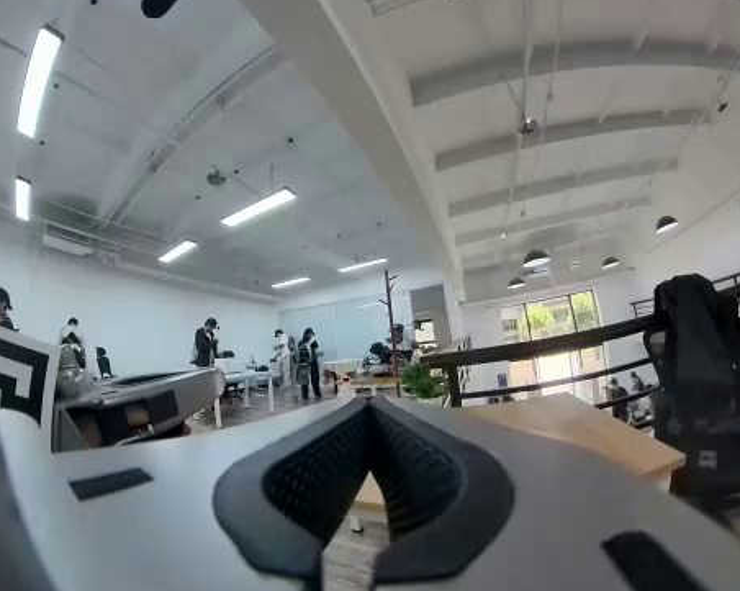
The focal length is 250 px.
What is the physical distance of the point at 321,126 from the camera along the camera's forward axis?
2677 millimetres

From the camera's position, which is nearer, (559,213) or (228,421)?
(228,421)

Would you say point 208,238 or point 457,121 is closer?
point 457,121

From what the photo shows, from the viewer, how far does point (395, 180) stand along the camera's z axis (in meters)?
1.54

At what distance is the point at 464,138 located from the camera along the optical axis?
3.10m

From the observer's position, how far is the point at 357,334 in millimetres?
6324

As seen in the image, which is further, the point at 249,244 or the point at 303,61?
the point at 249,244

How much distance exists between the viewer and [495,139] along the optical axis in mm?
3122

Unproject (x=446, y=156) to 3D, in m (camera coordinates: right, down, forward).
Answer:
(1.227, -2.205, 3.504)

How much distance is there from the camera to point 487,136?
304.1 cm

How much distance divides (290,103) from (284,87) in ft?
0.77

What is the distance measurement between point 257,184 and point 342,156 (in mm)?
1507

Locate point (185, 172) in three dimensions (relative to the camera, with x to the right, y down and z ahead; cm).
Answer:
(-277.9, -180.0, 293.7)

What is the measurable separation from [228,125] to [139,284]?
401.0cm

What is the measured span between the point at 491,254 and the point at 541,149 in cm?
377.8

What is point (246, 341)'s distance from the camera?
6219 mm

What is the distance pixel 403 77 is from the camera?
1.99m

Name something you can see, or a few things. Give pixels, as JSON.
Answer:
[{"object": "table", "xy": [578, 428]}]
